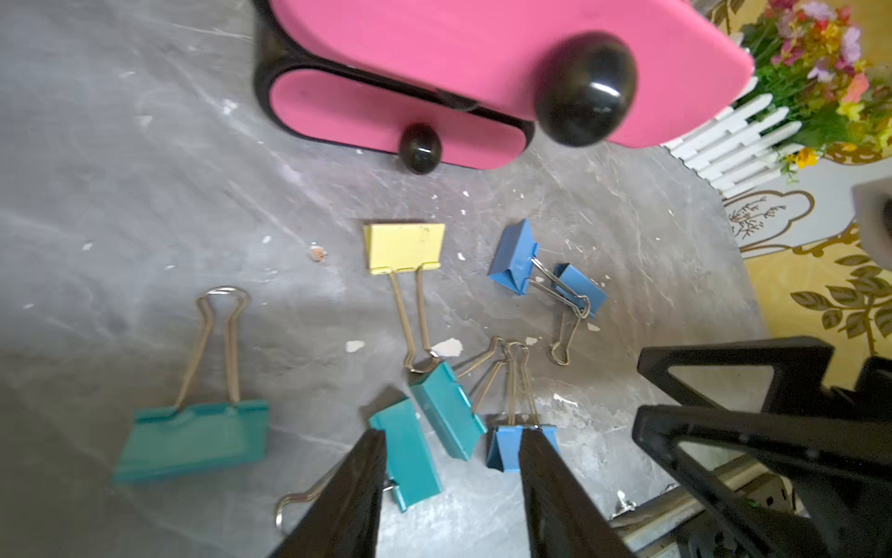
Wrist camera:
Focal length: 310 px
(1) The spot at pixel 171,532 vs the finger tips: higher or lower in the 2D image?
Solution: lower
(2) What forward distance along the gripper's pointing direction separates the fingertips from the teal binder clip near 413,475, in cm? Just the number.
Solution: 5
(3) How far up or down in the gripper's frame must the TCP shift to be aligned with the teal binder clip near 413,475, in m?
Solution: down by 0.09
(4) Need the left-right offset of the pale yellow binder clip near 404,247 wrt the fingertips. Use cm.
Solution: left by 3
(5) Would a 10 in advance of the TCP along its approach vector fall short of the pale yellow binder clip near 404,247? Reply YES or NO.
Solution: NO
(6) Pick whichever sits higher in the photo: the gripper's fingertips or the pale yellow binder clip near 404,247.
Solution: the pale yellow binder clip near 404,247
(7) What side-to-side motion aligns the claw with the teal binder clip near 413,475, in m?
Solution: left by 0.02
